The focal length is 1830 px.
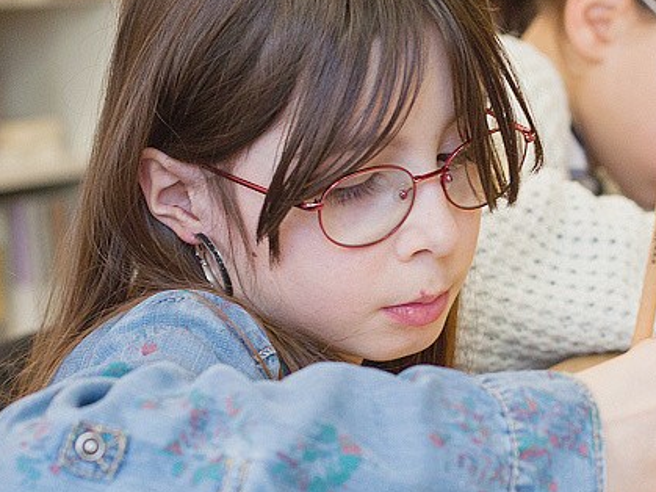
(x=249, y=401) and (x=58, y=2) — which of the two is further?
(x=58, y=2)

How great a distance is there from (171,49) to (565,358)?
0.49 m

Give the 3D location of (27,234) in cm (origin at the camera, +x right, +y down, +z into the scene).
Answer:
(-52, -2, 319)

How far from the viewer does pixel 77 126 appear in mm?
3221

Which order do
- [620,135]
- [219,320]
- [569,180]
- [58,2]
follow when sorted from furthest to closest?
[58,2], [620,135], [569,180], [219,320]

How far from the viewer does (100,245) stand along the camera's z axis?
1096 mm

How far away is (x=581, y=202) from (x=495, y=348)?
0.14 metres

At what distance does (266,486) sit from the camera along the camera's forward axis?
800 mm

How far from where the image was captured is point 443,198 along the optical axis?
1.06 m

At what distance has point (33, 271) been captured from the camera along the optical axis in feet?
10.5

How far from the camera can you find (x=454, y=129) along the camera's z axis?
108cm

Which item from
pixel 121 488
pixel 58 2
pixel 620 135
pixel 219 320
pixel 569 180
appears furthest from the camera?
pixel 58 2

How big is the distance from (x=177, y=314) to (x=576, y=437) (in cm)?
23

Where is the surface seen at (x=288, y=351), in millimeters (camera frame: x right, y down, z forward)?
(-22, 59, 1032)

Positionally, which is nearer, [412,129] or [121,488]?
[121,488]

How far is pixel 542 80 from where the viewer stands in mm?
1595

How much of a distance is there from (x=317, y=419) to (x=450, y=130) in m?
0.31

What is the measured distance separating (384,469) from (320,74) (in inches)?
11.4

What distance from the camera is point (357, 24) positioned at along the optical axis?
1039mm

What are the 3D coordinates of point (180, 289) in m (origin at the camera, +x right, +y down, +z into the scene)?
(-0.08, 0.02, 1.02)

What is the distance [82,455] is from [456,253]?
13.1 inches

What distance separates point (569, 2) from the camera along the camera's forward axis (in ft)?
5.84

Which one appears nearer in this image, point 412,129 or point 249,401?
point 249,401
